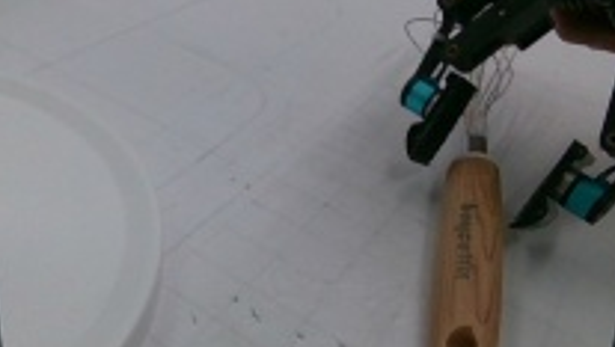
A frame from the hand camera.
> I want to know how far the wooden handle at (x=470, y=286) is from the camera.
About 22.4 centimetres
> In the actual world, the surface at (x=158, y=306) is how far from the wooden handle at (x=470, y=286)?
About 10.6 centimetres
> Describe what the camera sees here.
A tool with a wooden handle lies on a pale, lightly creased surface, with dark gripper fingers on either side of it. The edge of a round white object shows on the left. There are a few small dark specks on the surface.
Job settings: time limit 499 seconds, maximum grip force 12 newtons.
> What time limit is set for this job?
The time limit is 499 seconds.
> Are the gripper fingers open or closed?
Open
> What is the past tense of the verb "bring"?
Brought
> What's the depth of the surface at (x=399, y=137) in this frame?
About 33.2 centimetres
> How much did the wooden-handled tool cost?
The photo doesn't show what it cost, so I can't tell.
